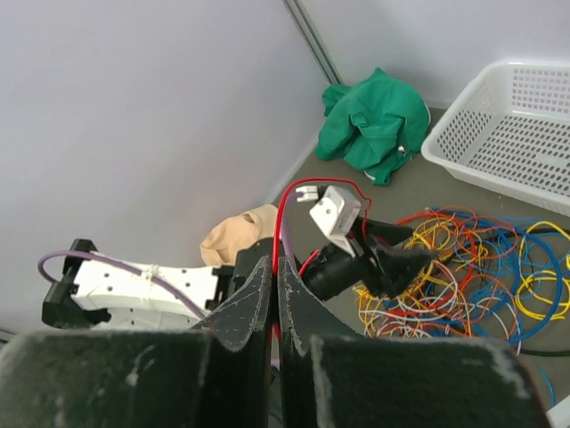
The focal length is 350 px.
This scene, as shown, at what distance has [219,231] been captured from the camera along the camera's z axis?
3.058 feet

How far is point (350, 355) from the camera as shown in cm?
3.2

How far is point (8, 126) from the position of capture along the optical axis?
24.84 inches

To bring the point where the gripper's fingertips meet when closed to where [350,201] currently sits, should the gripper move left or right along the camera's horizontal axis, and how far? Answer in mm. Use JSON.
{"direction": "right", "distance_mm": 73}

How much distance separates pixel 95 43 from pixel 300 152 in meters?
0.576

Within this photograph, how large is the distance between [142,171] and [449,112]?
2.207ft

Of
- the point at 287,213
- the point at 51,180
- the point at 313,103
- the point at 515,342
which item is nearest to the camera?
the point at 515,342

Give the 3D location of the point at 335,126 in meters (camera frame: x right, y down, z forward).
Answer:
(0.124, -0.223, 0.858)

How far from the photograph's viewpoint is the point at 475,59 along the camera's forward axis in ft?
2.358

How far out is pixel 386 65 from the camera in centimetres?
89.0

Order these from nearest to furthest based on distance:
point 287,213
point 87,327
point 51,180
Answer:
point 87,327 → point 51,180 → point 287,213

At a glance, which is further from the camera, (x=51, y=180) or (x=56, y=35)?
(x=51, y=180)

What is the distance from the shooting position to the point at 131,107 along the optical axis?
74.5 cm

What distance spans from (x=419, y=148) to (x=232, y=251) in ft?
1.701

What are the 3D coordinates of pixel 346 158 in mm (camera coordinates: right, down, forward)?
(146, -138, 823)

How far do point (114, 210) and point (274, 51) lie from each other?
56.8 centimetres

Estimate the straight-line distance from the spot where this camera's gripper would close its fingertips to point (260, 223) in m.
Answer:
0.748

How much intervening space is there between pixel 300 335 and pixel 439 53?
0.858 metres

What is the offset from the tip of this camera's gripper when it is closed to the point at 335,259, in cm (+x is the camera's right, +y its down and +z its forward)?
(6.4, 3.0, 27.0)

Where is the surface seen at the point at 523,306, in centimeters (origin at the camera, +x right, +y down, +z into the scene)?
(36.8, 13.8, 53.3)

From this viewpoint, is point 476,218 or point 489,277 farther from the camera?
point 476,218

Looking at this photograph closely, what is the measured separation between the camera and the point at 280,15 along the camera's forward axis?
34.89 inches

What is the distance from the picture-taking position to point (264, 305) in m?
0.093

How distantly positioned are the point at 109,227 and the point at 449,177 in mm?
758

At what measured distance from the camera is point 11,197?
0.668m

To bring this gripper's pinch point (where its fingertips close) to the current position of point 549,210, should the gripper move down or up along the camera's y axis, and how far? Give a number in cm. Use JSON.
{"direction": "up", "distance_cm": 3.0}

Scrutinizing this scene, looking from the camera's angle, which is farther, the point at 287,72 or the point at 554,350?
the point at 287,72
